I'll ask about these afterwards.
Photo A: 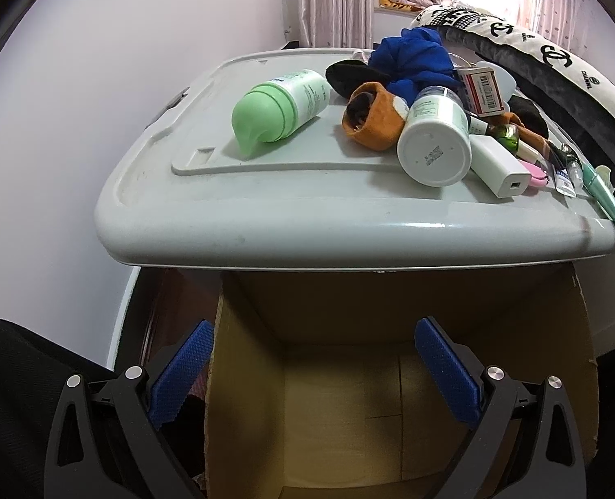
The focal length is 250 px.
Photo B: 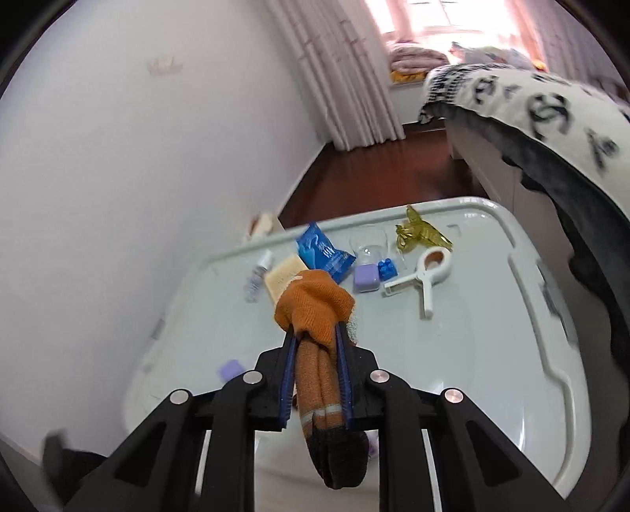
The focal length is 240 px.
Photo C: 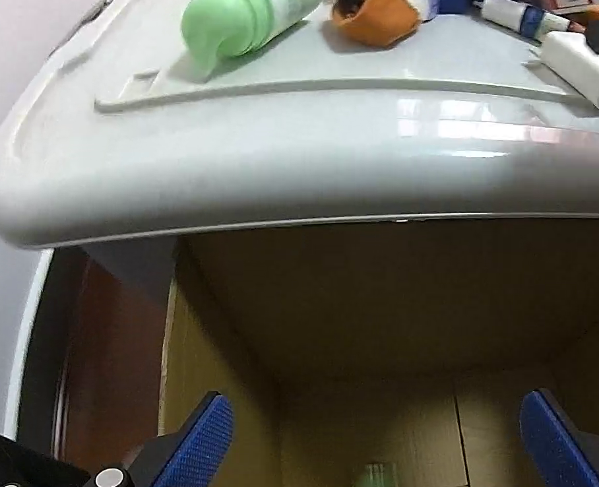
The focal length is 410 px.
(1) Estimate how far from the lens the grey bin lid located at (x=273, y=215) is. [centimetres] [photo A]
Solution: Close to 13.5 centimeters.
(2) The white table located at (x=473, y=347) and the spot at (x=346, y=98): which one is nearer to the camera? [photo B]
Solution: the white table located at (x=473, y=347)
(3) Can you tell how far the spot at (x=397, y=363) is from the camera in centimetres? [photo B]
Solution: Roughly 21.4 centimeters.
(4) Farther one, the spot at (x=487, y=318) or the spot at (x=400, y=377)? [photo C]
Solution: The spot at (x=400, y=377) is farther.
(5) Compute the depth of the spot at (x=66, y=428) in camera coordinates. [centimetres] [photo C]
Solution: Depth: 44.2 centimeters.
